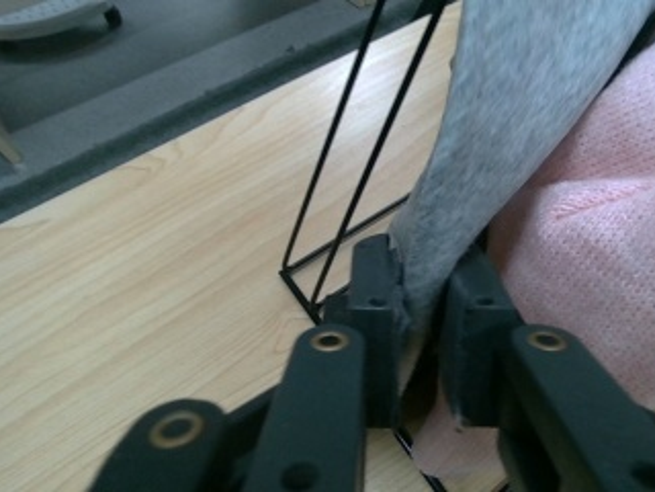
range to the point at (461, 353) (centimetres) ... 7.7
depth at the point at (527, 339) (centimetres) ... 6.7
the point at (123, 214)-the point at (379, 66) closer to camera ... point at (123, 214)
